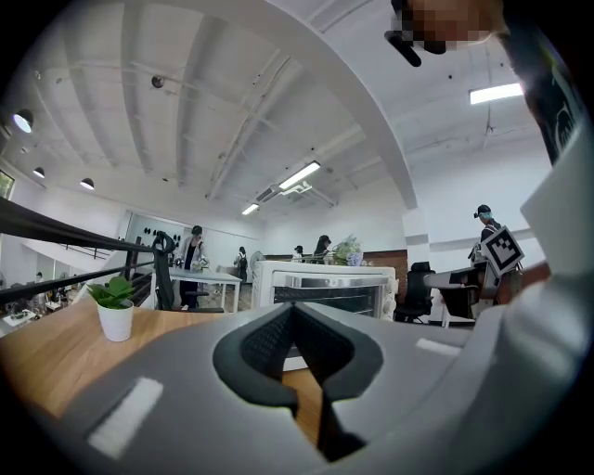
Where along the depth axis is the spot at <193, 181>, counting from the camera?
about 438.3 cm
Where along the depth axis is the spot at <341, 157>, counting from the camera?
about 276.0 cm
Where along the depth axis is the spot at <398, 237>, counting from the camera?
about 252.8 cm
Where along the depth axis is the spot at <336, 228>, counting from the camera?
about 375.4 cm
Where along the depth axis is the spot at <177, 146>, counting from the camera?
about 255.7 cm
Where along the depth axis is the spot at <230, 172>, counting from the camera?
about 381.1 cm
